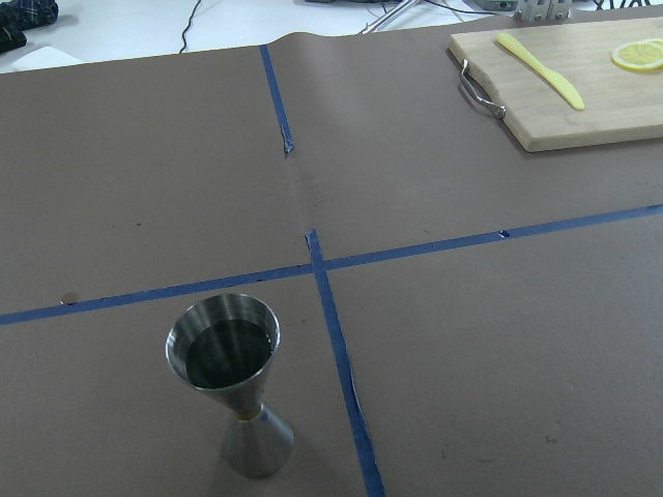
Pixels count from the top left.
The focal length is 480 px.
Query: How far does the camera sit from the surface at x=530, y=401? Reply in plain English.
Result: The depth of the surface at x=530, y=401 is 307 mm.
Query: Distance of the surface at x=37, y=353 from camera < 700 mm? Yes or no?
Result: yes
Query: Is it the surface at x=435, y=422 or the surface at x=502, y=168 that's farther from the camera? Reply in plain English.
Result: Of the surface at x=435, y=422 and the surface at x=502, y=168, the more distant from the viewpoint is the surface at x=502, y=168.
